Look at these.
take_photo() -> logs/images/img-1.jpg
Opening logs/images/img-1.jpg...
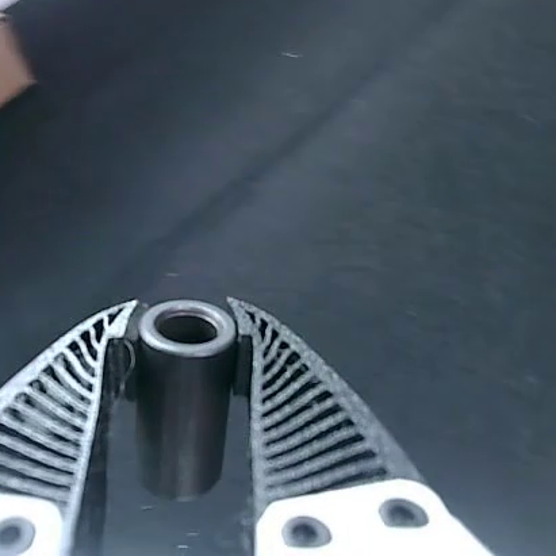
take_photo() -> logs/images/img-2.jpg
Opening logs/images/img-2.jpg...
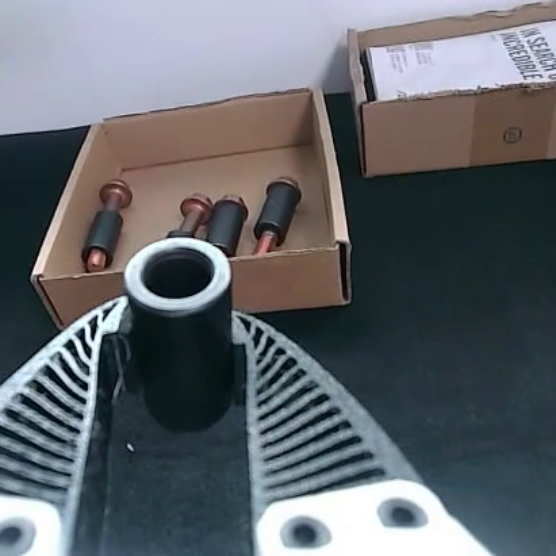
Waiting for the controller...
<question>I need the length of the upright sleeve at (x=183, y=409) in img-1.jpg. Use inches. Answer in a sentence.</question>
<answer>It's about 1.7 inches long.</answer>
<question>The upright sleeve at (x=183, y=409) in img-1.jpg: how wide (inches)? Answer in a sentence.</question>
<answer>I'd say 0.8 inches.</answer>
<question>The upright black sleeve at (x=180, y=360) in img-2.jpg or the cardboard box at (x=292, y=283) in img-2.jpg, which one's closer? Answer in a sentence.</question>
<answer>The closer one is the upright black sleeve.</answer>
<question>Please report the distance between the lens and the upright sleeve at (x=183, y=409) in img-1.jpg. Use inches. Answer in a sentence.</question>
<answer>It's roughly 4.8 inches from the lens.</answer>
